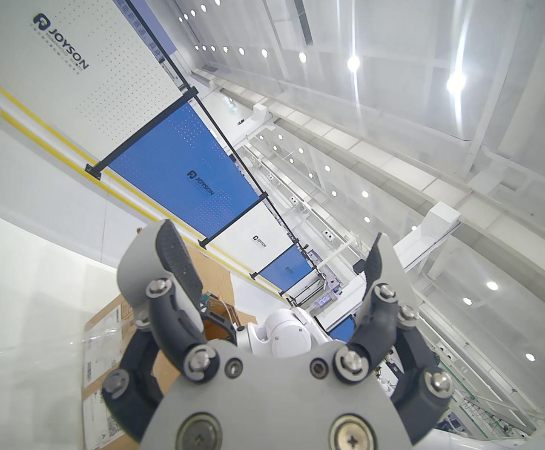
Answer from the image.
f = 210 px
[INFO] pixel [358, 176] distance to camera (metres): 9.018
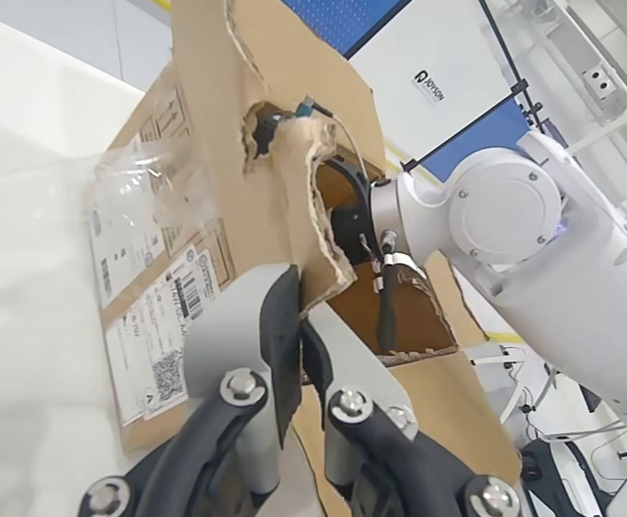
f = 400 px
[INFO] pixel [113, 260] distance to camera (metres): 0.294
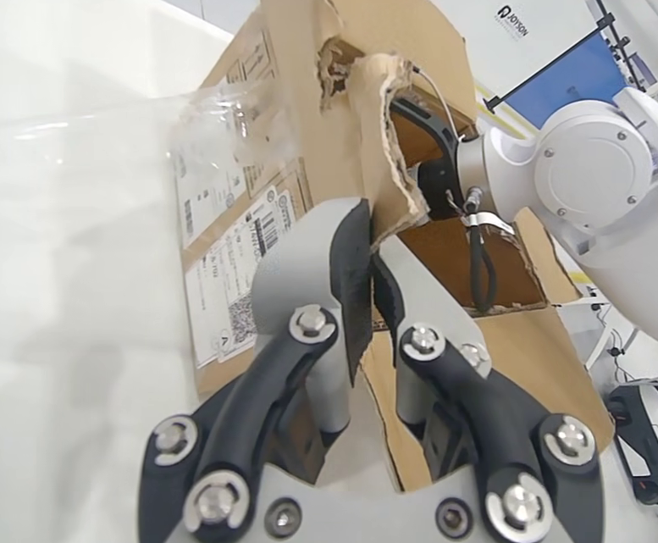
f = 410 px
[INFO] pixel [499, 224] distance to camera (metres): 0.312
